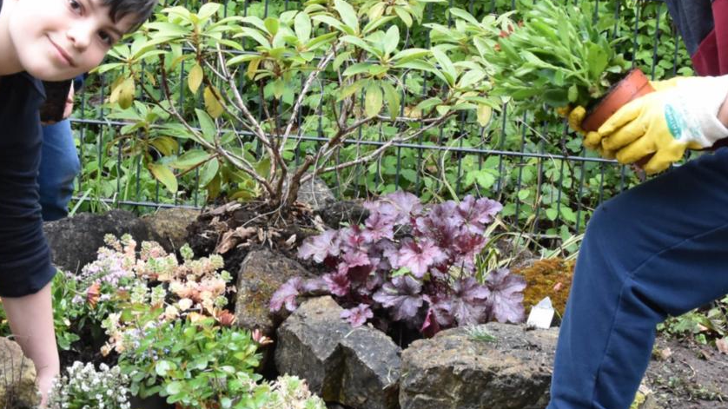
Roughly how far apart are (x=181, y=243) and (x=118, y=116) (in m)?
0.46

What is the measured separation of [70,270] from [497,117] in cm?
173

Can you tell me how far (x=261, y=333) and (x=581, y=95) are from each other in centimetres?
129

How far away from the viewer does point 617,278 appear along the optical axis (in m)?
2.31

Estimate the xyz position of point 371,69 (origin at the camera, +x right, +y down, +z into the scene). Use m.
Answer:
(0.02, -0.35, 3.43)

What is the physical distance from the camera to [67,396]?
2771 mm

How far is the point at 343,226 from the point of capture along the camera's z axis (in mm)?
3727

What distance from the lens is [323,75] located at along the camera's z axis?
13.8 ft

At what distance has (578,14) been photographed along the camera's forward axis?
2.53 metres

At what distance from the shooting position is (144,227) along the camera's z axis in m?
3.71

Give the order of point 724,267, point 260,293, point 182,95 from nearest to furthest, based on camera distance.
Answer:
point 724,267, point 260,293, point 182,95

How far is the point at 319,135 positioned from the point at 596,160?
94 centimetres

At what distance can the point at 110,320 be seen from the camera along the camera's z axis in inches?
116

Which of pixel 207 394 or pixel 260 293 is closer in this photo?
pixel 207 394

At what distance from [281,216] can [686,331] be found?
4.94ft

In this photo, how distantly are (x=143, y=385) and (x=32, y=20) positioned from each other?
86cm

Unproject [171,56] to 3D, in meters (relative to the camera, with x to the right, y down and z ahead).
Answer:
(-0.55, -0.42, 3.75)

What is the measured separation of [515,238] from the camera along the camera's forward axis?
4218mm

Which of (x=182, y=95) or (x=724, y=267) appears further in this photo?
(x=182, y=95)

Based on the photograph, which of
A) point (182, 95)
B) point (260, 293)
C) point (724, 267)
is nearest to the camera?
point (724, 267)

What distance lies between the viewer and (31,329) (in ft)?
9.11

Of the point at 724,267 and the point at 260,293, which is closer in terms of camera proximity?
the point at 724,267

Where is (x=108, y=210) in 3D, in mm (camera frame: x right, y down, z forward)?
(-812, 19, 4171)
